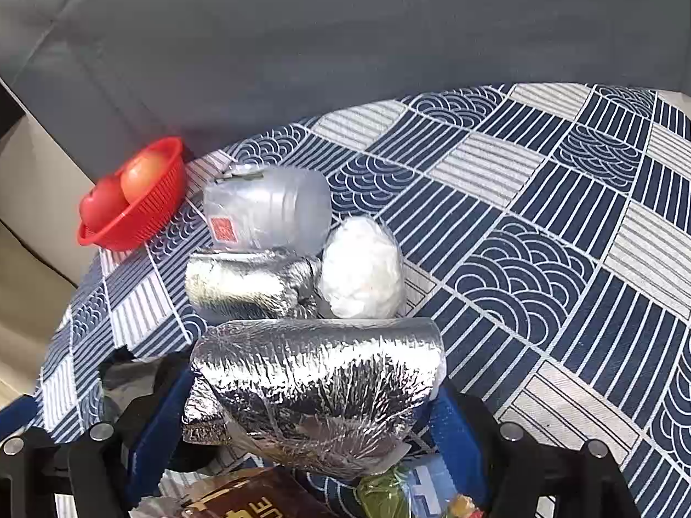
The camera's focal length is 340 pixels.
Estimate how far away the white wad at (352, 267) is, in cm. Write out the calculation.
Real size: about 4.4 cm
Endpoints: (320, 267), (404, 267)
Size in pixels = 404 - 320 = 84 px
Depth = focal length * real size / size in pixels = 340 * 4.4 / 84 = 17.8 cm
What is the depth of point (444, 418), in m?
0.088
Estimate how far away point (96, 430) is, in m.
0.070
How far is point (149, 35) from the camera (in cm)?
27.6
